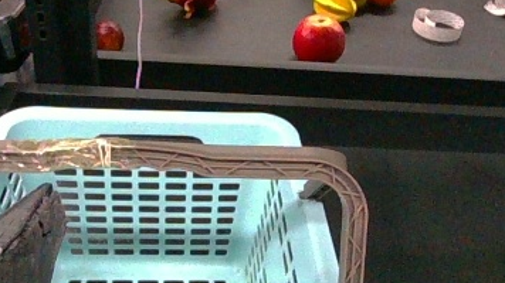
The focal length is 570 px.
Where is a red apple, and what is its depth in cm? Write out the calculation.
Location: (319, 38)
Opposite edges: (292, 38), (345, 38)
Size in pixels = 345 - 292 = 53 px
True size ≈ 9.7 cm
Depth = focal length × true size / size in pixels = 570 × 9.7 / 53 = 104.3 cm
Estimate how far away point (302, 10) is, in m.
1.29
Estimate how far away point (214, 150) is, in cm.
33.4
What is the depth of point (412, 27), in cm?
125.9
